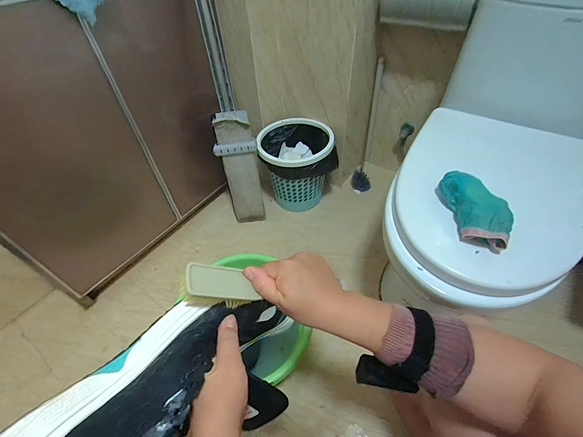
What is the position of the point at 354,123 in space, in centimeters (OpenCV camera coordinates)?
(22.6, -34.2, 102.3)

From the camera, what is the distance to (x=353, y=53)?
82.7 centimetres

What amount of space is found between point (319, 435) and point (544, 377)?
0.563m

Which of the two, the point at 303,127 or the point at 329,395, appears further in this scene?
the point at 303,127

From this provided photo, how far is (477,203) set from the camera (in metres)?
0.476

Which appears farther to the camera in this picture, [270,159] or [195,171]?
[195,171]

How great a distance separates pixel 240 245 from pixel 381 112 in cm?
72.2

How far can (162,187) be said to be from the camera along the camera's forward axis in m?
0.935

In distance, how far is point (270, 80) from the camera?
3.184 feet

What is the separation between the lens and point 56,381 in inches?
30.35

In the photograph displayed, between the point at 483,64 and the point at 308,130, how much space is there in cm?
65.3

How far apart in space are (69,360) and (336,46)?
1176 mm

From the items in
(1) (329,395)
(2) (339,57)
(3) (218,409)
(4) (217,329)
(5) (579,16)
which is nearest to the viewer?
(3) (218,409)

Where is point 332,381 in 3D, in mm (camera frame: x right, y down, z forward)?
(105, 414, 725)

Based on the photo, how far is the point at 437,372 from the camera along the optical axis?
29.2cm

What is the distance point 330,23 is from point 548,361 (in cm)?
86.2

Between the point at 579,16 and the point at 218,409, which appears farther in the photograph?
the point at 579,16

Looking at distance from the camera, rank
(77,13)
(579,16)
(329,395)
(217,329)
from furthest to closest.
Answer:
(329,395), (77,13), (579,16), (217,329)

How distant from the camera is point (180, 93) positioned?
37.51 inches

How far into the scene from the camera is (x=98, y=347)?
832 mm

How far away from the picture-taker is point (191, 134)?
3.368 ft

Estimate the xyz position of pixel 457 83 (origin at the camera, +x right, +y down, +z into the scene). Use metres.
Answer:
(0.704, -0.573, 1.206)

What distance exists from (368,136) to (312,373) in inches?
33.48
